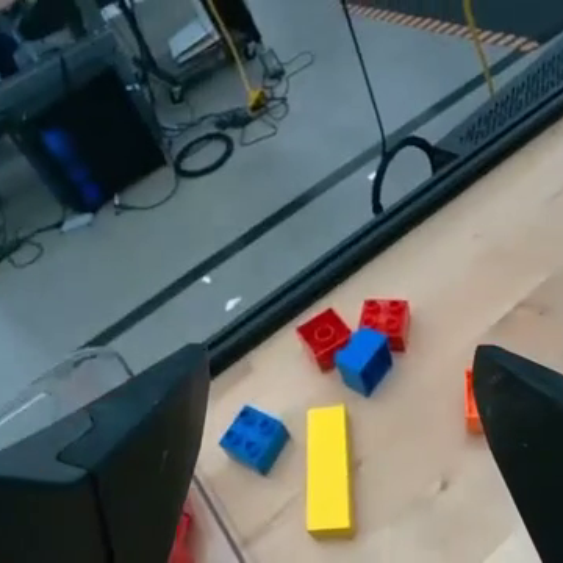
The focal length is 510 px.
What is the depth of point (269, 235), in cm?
183.4
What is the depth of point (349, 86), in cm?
240.4
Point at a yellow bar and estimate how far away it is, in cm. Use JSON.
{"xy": [329, 471], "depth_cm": 29.8}
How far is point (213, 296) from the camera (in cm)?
171.0
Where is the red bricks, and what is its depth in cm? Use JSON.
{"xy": [385, 321], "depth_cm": 34.6}
